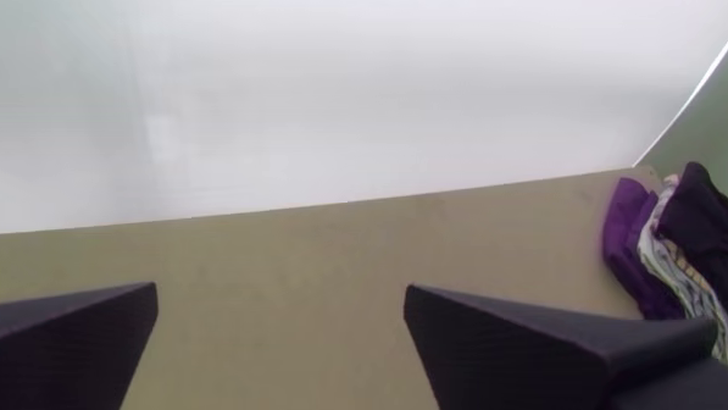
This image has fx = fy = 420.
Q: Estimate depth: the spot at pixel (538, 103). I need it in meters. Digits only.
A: 0.662
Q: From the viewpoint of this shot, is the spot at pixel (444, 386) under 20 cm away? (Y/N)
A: Y
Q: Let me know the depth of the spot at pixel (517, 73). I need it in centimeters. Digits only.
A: 58.5
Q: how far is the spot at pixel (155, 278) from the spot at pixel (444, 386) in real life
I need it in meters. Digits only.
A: 0.383
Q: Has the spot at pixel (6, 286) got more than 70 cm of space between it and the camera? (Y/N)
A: N
